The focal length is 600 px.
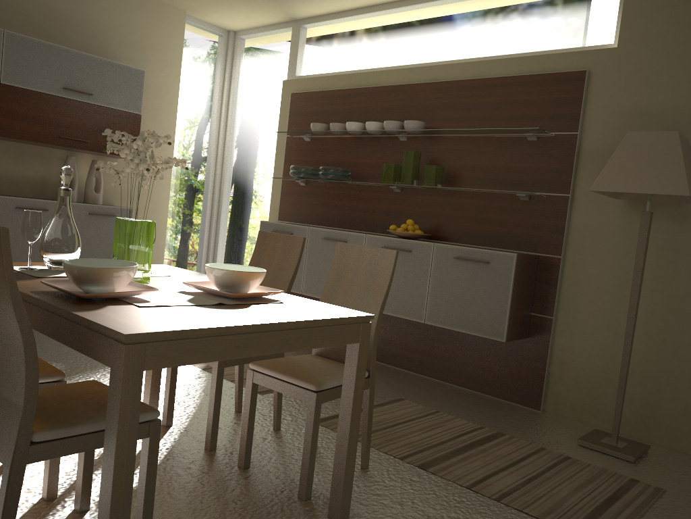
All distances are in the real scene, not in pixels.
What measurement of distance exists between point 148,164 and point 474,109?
2800mm

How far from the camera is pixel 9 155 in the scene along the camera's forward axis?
488cm

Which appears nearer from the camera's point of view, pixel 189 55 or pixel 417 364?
pixel 417 364

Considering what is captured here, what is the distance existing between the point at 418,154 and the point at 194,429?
2.57 meters

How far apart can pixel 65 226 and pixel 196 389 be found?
1.56m

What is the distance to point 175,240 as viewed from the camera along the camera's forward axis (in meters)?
6.28

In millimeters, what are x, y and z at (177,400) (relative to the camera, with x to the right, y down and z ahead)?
(-962, 804, 3418)

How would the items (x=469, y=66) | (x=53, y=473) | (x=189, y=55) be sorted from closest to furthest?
(x=53, y=473), (x=469, y=66), (x=189, y=55)

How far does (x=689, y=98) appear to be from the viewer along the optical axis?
3.50 metres

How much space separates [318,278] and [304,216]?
0.83 m

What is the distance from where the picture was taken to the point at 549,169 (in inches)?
157

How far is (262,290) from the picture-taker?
2.37 meters

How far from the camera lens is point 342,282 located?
2.85 meters

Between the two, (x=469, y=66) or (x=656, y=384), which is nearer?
(x=656, y=384)

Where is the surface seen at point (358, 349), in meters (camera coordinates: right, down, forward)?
(0.05, 0.33, 2.20)

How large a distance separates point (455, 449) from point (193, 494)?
1416 mm

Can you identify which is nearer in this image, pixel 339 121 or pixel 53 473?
pixel 53 473

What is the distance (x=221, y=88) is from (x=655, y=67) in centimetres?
434

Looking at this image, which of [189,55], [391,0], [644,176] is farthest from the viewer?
[189,55]

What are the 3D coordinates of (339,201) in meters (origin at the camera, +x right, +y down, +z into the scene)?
(-0.06, -0.50, 5.22)

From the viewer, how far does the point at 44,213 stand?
4.81m

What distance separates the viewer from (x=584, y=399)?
12.6 ft

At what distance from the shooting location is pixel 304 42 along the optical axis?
5.77m
